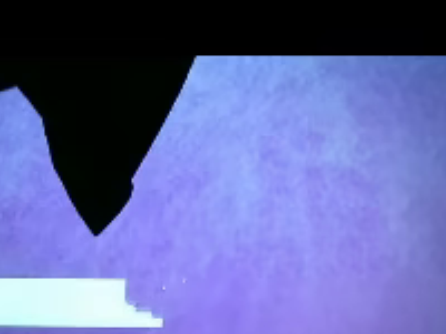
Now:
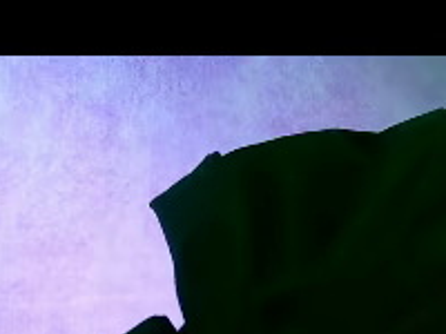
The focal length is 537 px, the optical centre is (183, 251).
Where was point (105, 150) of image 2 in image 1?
[222, 197]
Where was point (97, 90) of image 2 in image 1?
[212, 139]
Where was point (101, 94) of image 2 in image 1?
[217, 143]
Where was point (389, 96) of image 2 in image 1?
out of view
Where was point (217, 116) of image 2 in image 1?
[343, 152]
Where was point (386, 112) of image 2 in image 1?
out of view
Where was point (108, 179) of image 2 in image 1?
[224, 225]
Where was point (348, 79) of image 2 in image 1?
out of view
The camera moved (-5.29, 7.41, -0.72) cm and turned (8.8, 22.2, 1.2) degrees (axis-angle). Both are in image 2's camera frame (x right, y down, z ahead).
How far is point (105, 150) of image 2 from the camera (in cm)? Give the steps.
Same point in image 1: (222, 197)
Lens distortion: small
Without the rotation = (222, 197) rotated by (-8.8, -22.2, -1.2) degrees = (8, 282)
Shift in y = 282 − 150 = 132 px
Pixels from centre = 282 − 251 = 31 px
Depth = (focal length × move down − pixels from centre × move ahead) ÷ shift = (537 × 7.41 − 31 × (-0.72)) ÷ 132 = (3979.17 − (-22.32)) ÷ 132 = 4001.49 ÷ 132 = 30.3 cm
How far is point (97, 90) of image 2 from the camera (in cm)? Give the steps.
Same point in image 1: (212, 139)
Lens distortion: small
Without the rotation = (212, 139) rotated by (-8.8, -22.2, -1.2) degrees = (-3, 222)
Shift in y = 222 − 90 = 132 px
Pixels from centre = 222 − 251 = -29 px
Depth = (focal length × move down − pixels from centre × move ahead) ÷ shift = (537 × 7.41 − (-29) × (-0.72)) ÷ 132 = (3979.17 − 20.88) ÷ 132 = 3958.29 ÷ 132 = 30.0 cm
